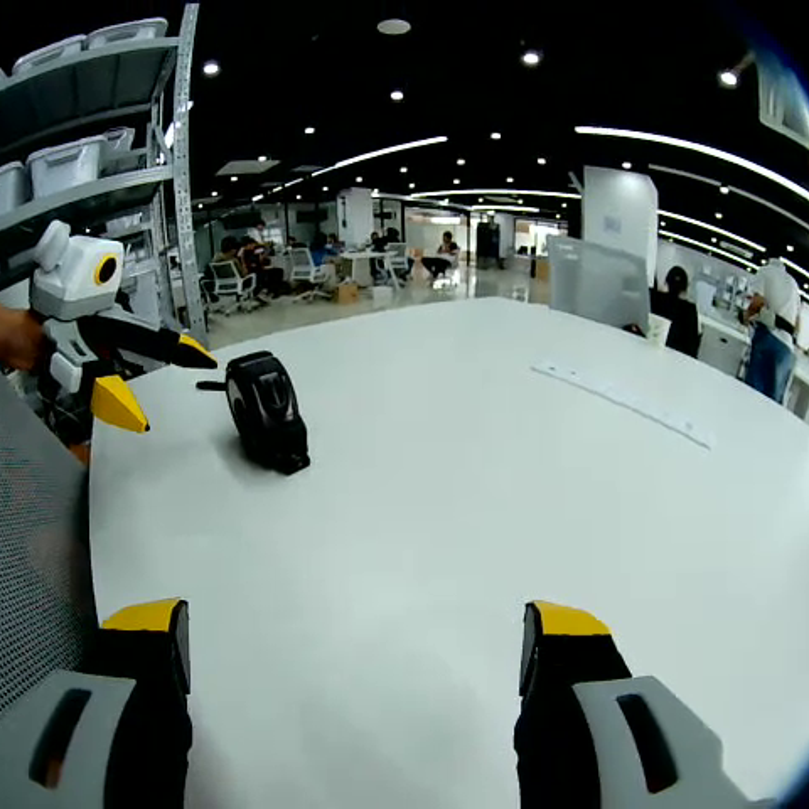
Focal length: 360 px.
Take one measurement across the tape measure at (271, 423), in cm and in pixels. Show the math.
Physical size ~ 11.0 cm
Endpoints: (231, 362), (301, 468)
Size in pixels = sqrt((301 - 231)**2 + (468 - 362)**2) = 127 px
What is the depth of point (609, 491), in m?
0.244
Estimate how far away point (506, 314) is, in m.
0.814
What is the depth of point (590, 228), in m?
3.821
